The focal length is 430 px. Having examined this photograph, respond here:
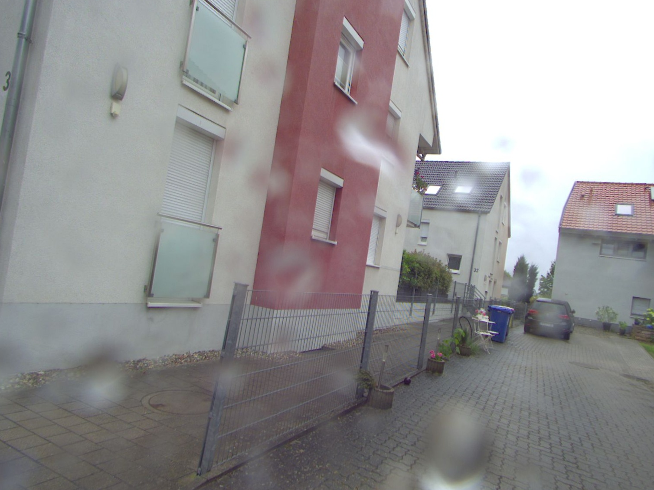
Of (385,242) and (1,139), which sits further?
(385,242)

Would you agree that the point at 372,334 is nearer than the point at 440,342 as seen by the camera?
No

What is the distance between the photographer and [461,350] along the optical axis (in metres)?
8.95

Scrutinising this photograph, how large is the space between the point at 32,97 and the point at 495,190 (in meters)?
25.8

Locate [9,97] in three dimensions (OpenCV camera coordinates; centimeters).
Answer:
(-311, -140, 447)

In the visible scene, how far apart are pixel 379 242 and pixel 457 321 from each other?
11.4 feet

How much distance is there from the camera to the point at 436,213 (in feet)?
85.1

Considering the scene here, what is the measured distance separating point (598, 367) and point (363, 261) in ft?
24.9

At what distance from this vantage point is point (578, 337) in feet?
57.4

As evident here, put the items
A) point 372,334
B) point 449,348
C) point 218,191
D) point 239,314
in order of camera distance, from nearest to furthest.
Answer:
point 218,191 → point 239,314 → point 449,348 → point 372,334

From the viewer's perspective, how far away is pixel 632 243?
2463 centimetres

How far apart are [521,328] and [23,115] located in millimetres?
18518

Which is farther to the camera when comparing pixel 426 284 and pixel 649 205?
pixel 649 205

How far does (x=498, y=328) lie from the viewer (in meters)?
12.9

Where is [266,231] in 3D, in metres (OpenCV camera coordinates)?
(-1.02, -0.22, 7.40)

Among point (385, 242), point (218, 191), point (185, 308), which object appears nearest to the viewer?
point (185, 308)

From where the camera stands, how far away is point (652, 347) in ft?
56.5

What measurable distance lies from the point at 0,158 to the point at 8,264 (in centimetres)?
100

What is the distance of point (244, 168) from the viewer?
274 inches

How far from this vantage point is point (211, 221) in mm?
6539

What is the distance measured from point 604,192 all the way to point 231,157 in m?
30.4

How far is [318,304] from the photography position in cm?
833

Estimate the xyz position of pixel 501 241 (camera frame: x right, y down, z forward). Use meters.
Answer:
(12.53, -0.24, 29.98)
